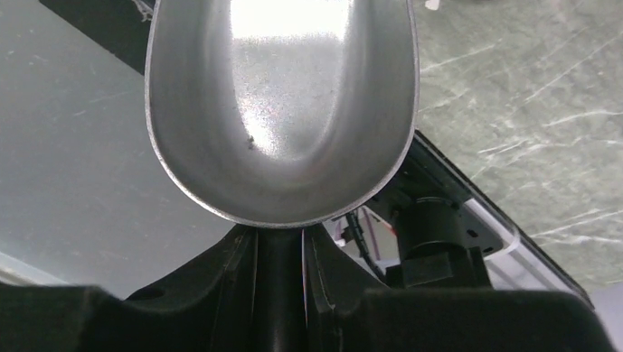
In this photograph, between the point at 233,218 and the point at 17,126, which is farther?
the point at 17,126

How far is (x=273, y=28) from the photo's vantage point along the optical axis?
0.145m

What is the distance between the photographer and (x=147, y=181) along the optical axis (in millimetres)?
407

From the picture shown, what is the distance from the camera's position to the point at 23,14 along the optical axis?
29.0 cm

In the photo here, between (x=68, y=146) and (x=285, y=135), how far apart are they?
12.95 inches

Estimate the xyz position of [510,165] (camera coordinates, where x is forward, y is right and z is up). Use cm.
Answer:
(36.9, 18.4, 1.0)

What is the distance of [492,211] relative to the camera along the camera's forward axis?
0.410 m

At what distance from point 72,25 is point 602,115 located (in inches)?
17.03

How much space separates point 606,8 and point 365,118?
243mm

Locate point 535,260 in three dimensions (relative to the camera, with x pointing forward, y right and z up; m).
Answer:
(0.459, 0.257, -0.097)

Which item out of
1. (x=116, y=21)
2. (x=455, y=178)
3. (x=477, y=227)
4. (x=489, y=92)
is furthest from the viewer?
(x=477, y=227)

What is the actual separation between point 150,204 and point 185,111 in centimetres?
33.6

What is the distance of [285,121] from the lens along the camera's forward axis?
0.487 ft

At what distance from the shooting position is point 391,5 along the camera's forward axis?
0.135 m

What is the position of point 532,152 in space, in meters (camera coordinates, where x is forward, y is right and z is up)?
(0.358, 0.198, 0.021)

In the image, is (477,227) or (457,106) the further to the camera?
(477,227)

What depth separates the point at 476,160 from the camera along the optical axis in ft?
1.203

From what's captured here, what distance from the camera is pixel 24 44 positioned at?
306mm

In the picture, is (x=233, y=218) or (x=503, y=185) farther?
(x=503, y=185)

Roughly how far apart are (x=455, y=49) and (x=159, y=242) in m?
0.388

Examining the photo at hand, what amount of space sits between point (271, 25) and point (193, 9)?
1.13 inches

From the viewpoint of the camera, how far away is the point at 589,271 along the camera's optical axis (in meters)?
0.468

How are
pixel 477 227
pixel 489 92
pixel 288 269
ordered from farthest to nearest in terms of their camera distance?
pixel 477 227 > pixel 489 92 > pixel 288 269
